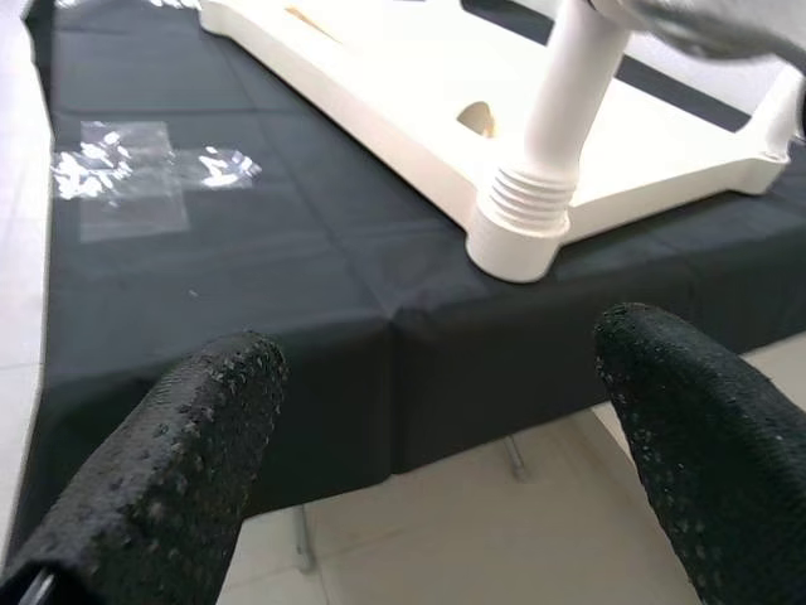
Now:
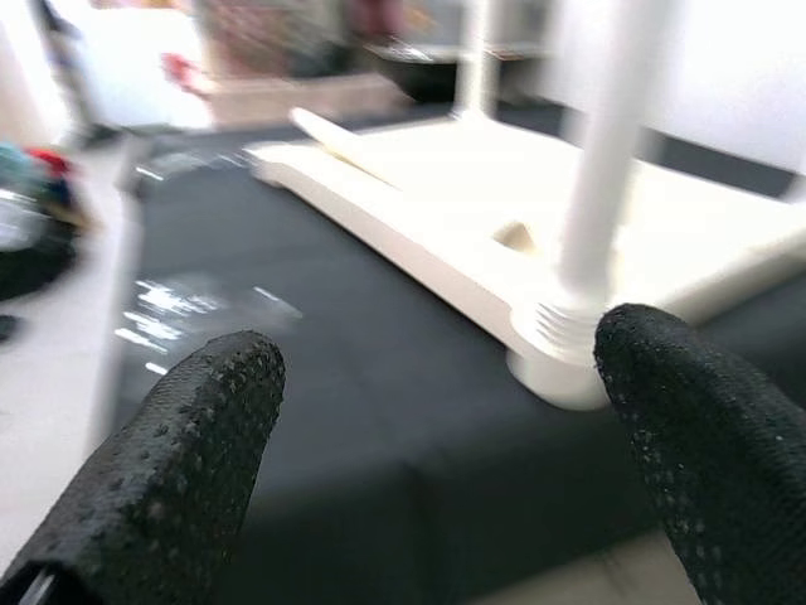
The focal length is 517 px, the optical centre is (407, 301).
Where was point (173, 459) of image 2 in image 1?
on the gripper
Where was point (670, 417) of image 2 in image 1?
on the gripper
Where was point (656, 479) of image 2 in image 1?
on the gripper
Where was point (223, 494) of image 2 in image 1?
on the gripper
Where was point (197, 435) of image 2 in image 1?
on the gripper
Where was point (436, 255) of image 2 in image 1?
[393, 130]
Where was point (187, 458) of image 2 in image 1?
on the gripper
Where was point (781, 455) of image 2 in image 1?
on the gripper
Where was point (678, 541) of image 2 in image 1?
on the gripper
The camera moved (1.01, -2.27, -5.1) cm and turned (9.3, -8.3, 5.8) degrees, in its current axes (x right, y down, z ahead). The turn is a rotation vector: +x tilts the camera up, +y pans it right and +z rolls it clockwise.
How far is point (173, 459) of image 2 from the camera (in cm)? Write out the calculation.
Match in image 1: it moves with the camera, so can't triangulate
Depth ≈ 6.0 cm
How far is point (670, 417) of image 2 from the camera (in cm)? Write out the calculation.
Match in image 1: it moves with the camera, so can't triangulate
Depth ≈ 7.8 cm
